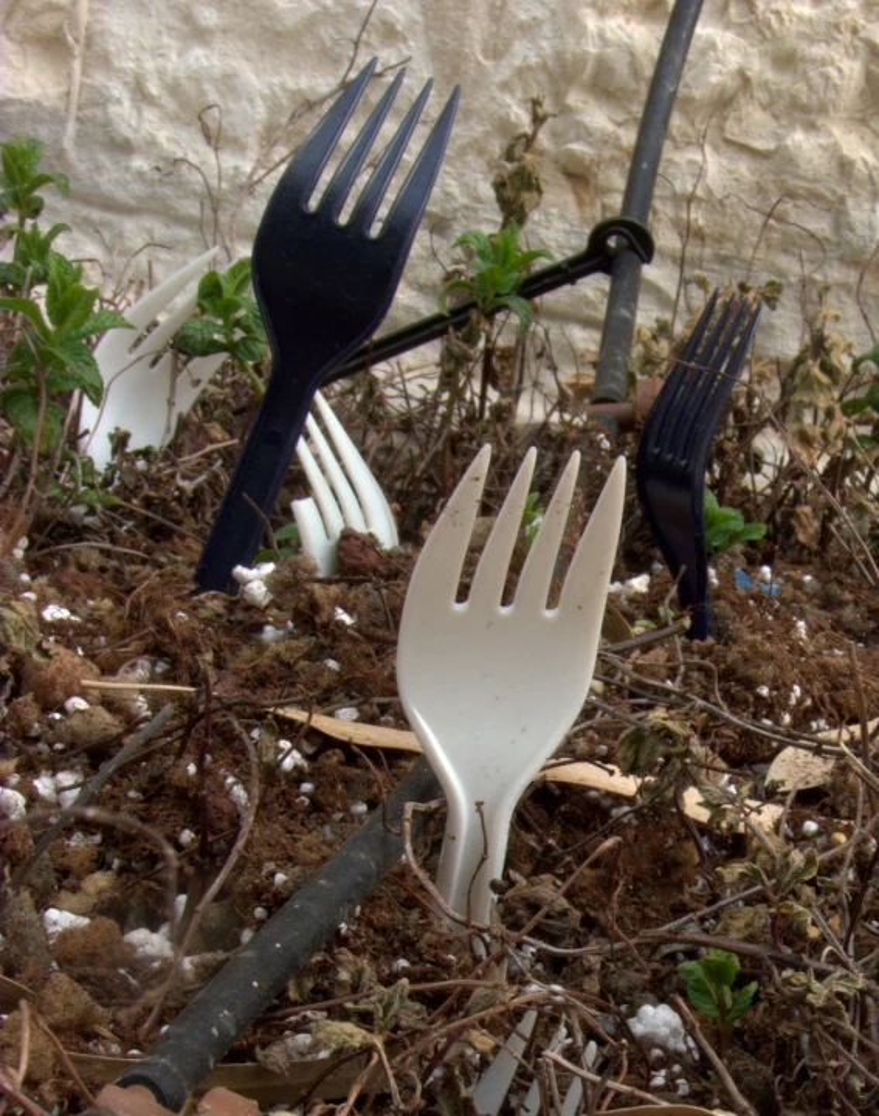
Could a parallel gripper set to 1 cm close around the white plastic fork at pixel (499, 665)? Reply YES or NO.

NO

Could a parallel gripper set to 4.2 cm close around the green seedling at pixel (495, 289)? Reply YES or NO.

YES

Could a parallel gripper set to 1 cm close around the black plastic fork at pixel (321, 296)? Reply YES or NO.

NO

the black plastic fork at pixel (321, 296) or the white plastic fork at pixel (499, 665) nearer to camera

the white plastic fork

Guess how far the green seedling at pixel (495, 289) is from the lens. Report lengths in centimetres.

33.1 cm

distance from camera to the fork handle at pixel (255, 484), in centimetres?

27.5 cm

